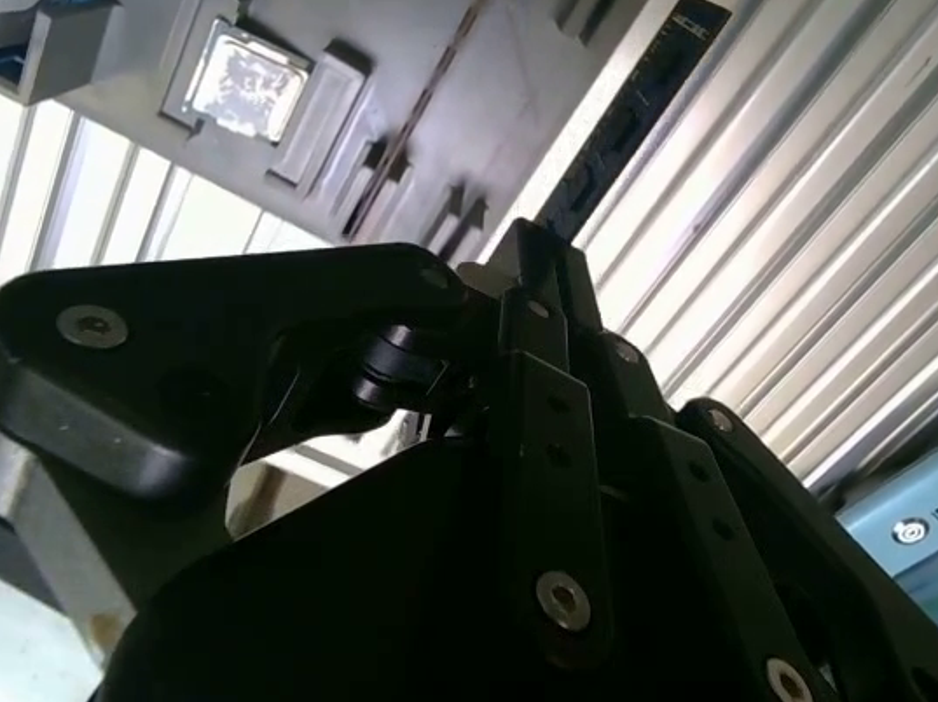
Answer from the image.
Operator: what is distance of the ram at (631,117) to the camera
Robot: 14.6 centimeters
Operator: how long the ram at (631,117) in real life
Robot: 5.7 centimeters
